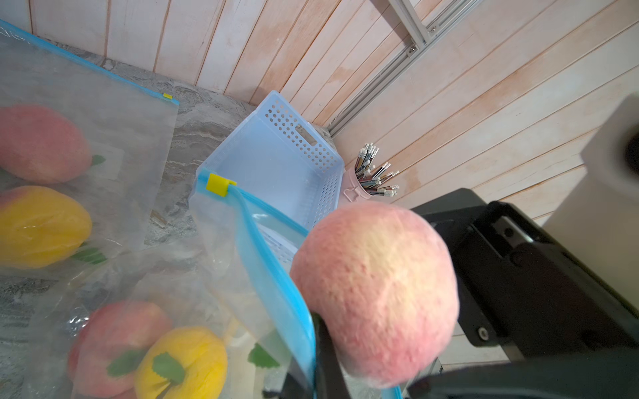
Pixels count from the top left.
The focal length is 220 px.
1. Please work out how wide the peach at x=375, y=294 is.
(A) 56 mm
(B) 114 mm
A
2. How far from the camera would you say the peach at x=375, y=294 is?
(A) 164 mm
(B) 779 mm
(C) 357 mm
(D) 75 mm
D
